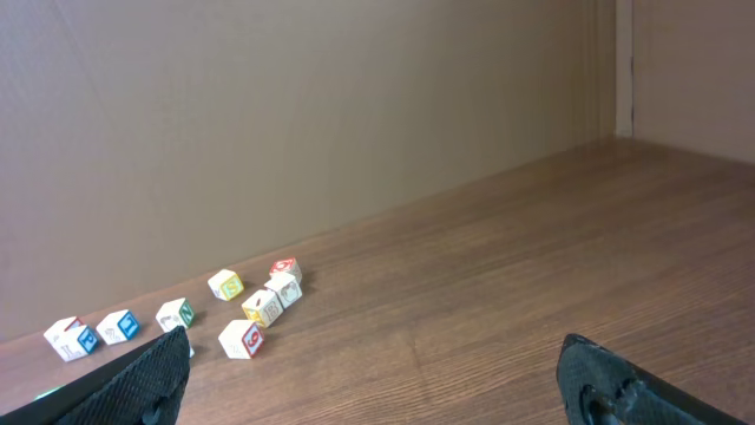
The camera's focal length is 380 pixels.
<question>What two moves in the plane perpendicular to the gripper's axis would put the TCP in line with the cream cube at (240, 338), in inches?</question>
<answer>5.5 left, then 8.4 down</answer>
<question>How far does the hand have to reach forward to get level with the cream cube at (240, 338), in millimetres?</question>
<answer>234</answer>
